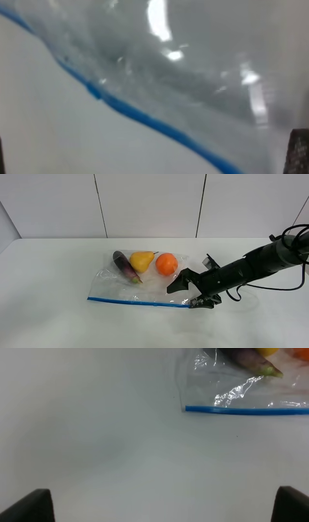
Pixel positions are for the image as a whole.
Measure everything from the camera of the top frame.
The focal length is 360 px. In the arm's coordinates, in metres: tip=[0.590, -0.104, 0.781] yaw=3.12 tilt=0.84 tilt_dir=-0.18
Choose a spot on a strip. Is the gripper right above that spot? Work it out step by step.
Strip: pixel (120, 106)
Going straight down, the gripper lands at: (244, 103)
Offset right in the image: about -0.082 m
Offset up in the image: about -0.029 m
Image right, in the arm's axes = (cos(yaw), sin(yaw)) = (cos(3.12), sin(3.12)) = (-1.000, 0.022)
Image up, in the arm's axes = (-sin(yaw), cos(yaw)) = (-0.022, -1.000)
Move = offset right * image right + offset up * image up = -0.082 * (-1.000, 0.022) + (-0.029) * (-0.022, -1.000) = (0.083, 0.027) m
New position = tip + move = (0.590, -0.104) + (0.083, 0.027) = (0.673, -0.077) m
Distance to move = sqrt(0.083^2 + 0.027^2) = 0.087 m
Lined up (within 0.02 m)? 0.087 >= 0.02, so no
